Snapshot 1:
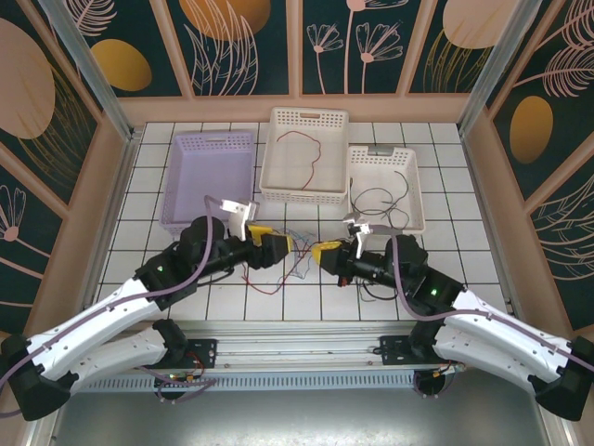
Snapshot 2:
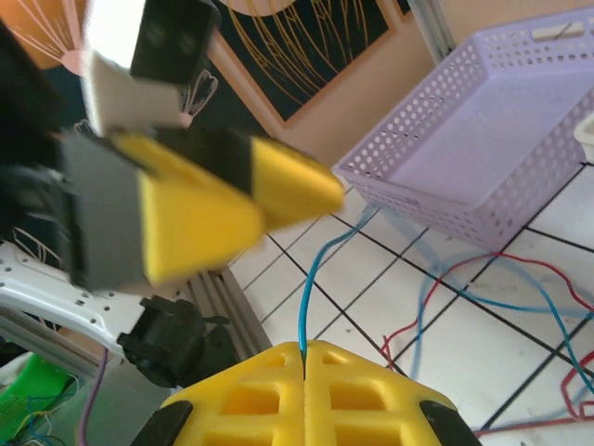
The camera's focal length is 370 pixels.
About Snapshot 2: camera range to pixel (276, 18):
68 cm
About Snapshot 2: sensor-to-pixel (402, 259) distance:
46 cm
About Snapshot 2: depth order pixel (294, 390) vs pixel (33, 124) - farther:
pixel (33, 124)
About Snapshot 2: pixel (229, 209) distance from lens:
12 cm
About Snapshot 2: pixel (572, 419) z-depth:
26 cm
